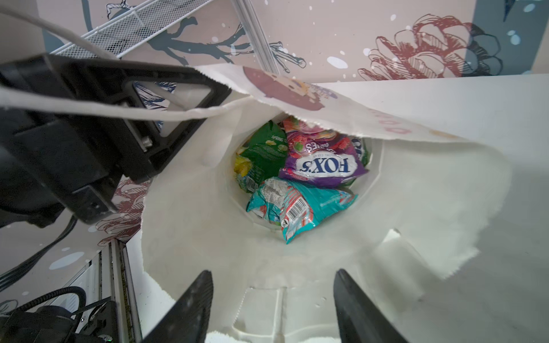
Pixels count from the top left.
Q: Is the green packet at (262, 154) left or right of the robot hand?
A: Left.
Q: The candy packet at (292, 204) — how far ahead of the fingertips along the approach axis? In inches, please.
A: Looks like 6.3 in.
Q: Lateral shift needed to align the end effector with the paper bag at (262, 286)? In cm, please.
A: About 1.2 cm to the left, I think.
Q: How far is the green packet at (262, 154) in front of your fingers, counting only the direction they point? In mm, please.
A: 234 mm or so.
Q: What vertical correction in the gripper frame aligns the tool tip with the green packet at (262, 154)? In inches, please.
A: Move 1.3 in down.
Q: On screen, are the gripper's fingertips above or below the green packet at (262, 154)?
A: The gripper's fingertips appear below the green packet at (262, 154) in the shot.
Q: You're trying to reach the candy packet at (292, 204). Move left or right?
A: Right, as far as I can tell.
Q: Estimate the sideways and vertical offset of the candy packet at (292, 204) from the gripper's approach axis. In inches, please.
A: Shift 1.0 in to the right and 2.9 in down.
